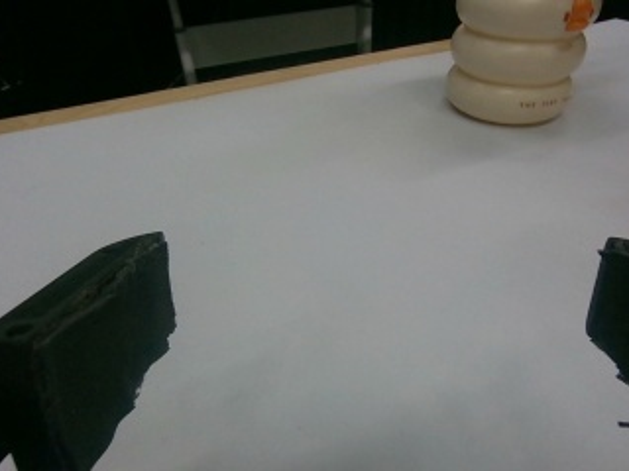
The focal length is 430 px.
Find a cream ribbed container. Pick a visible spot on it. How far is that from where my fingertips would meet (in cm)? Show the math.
Where the fingertips would meet: at (376, 264), depth ≈ 11.4 cm
Cream ribbed container: at (517, 46), depth ≈ 30.8 cm
Ahead = object depth - fingertip depth = 30.8 - 11.4 = 19.4 cm
Right of the fingertips ≈ 11.9 cm
Down from the fingertips ≈ -14.5 cm
Distance = √(ahead² + right² + down²) = √(19.4² + 11.9² + (-14.5)²) = 27.0 cm
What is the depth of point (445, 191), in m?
0.274
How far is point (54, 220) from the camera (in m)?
0.258
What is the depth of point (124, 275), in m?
0.072
